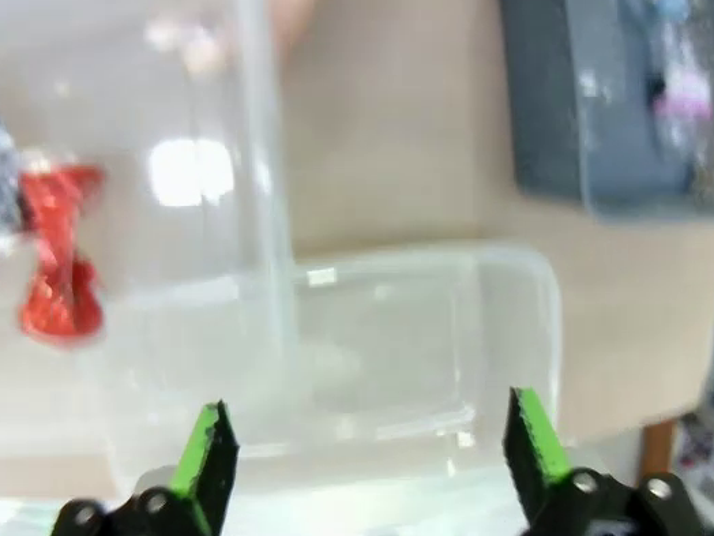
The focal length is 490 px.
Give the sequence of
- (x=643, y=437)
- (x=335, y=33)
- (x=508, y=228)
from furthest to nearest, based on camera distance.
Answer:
(x=643, y=437)
(x=508, y=228)
(x=335, y=33)

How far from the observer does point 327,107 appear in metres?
0.372

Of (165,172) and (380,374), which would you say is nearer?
(165,172)

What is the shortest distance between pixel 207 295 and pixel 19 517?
1.798ft

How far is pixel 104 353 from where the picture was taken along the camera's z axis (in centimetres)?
38.6

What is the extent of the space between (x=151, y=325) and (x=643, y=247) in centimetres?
45.8

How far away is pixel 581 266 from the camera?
0.424 metres

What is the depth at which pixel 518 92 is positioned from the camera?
36.0cm

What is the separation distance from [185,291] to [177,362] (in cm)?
6.3

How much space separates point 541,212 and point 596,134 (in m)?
0.090

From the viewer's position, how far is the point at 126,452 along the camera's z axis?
15.95 inches

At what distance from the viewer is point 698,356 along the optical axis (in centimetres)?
46.6

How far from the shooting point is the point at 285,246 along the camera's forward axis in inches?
15.28

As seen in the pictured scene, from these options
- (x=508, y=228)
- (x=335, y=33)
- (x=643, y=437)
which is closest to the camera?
(x=335, y=33)

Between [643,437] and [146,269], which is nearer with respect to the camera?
[146,269]

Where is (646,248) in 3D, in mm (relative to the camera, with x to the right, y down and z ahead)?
(284, -22, 429)

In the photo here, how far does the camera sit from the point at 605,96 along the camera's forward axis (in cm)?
39.3

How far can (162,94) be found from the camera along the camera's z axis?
1.161 ft

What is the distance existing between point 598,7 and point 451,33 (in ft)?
0.507

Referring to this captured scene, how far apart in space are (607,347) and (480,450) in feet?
0.534

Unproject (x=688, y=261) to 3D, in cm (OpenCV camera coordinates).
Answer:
(34.8, -1.1, 43.9)

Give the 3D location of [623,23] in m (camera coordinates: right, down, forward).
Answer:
(0.251, -0.234, 0.382)
